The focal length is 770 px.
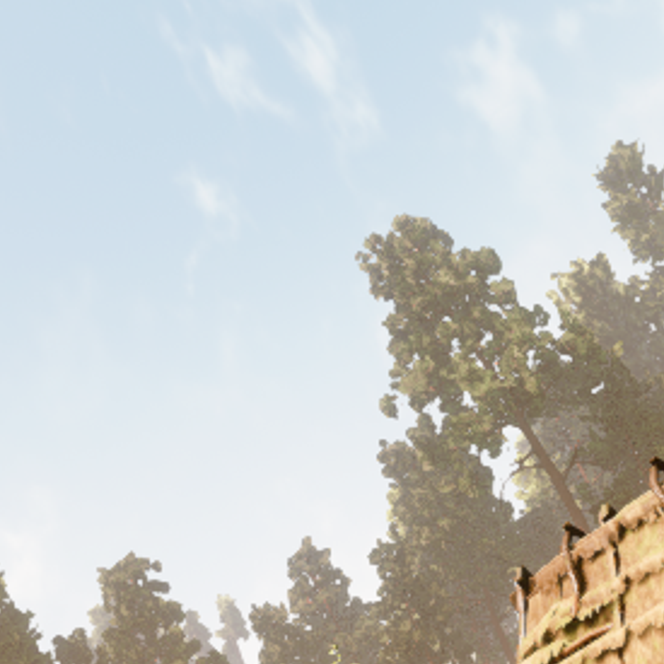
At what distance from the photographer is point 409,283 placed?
248 feet

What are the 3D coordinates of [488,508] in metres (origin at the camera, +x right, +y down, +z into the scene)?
(16.22, 18.55, 76.46)

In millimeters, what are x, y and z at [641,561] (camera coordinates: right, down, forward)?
(4522, 3387, 10577)

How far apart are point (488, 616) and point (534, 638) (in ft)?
208

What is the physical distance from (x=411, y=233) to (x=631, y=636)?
226 ft

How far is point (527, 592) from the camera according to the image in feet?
42.7

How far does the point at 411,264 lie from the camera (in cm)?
7340

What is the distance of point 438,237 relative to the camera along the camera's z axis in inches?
3202

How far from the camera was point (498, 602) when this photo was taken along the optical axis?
74.2m

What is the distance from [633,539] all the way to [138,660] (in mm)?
61294

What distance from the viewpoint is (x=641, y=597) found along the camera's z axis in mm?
10265

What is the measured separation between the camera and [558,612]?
453 inches

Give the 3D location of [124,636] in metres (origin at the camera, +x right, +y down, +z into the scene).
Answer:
(-17.78, 26.48, 63.77)

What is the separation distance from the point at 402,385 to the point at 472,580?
20.4 m

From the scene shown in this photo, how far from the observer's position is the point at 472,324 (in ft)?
224

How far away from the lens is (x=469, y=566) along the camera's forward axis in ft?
230
